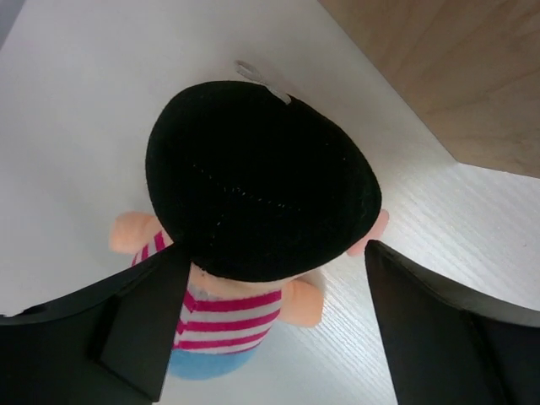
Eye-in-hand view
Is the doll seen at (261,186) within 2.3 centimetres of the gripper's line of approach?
No
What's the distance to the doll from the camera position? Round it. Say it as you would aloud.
Thirteen centimetres
